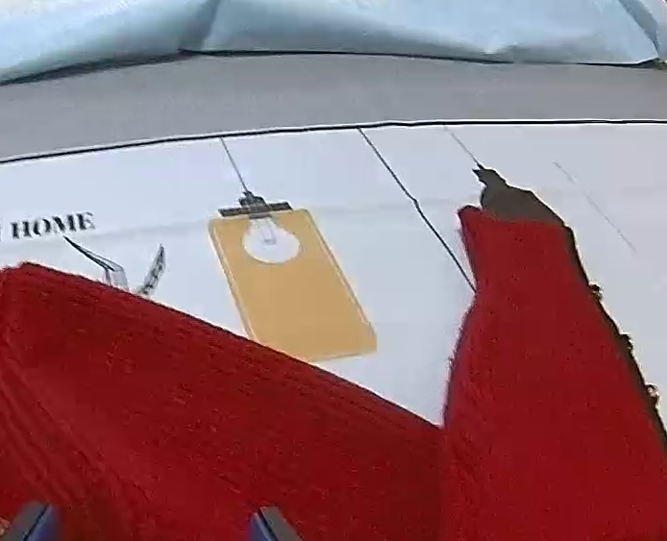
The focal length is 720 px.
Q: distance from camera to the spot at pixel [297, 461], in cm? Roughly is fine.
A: 26cm.
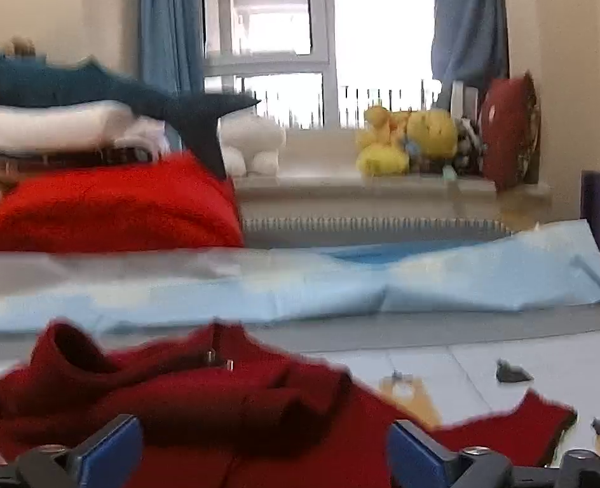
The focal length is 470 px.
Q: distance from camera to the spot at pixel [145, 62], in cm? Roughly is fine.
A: 183cm.
